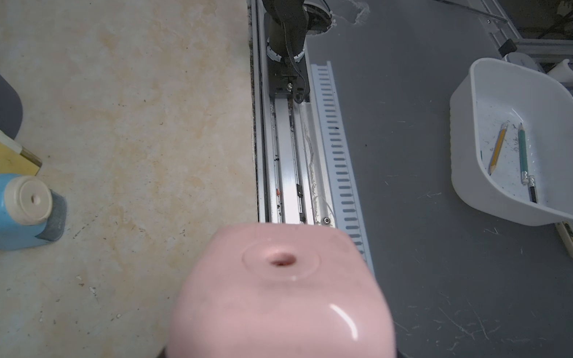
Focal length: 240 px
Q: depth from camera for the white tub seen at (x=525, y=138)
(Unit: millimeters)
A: The white tub seen at (x=525, y=138) sits about 397 mm away.
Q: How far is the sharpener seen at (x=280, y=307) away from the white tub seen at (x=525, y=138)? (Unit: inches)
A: Looks like 19.9 in.
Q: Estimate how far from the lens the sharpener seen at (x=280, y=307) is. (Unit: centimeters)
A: About 5.4 cm from the camera.
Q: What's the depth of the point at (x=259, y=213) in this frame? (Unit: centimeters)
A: Looks like 30.3 cm.
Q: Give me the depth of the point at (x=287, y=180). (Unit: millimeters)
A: About 323 mm.
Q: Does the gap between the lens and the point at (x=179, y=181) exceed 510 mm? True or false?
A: False.
